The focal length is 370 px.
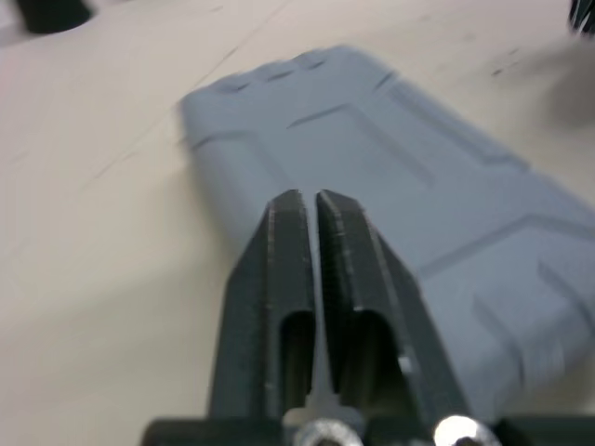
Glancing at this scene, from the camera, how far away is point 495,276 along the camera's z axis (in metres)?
0.111

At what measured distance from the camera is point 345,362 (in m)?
0.063

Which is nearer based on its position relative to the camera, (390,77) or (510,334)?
(510,334)

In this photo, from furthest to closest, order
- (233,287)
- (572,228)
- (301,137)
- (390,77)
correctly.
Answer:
(390,77) → (301,137) → (572,228) → (233,287)

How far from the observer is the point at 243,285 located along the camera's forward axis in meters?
0.062

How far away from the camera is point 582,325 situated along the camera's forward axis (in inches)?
4.12

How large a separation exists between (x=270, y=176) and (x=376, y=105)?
74 mm

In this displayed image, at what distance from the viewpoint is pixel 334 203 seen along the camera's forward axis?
79mm

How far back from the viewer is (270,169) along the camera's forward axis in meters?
0.153

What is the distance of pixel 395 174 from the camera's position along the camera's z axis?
147 mm

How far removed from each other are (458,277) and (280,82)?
0.144m

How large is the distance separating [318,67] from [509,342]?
0.172 metres

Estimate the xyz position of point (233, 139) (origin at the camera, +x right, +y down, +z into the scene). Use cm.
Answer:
(-3.0, -3.8, 16.8)

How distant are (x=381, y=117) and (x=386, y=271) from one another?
0.130 m

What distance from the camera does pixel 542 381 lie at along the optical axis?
0.105m

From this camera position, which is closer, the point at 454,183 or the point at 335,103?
the point at 454,183

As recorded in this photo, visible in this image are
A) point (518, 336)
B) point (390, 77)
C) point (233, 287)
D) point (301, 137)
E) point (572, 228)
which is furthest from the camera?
point (390, 77)

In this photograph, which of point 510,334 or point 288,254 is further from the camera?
point 510,334

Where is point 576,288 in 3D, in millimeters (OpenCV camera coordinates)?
(83, 20, 107)

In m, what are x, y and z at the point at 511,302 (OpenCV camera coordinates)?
(0.062, 0.023, 0.105)

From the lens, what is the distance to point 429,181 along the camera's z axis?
14.3 cm

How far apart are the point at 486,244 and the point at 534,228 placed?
0.063 ft

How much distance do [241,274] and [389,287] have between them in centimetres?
2.5
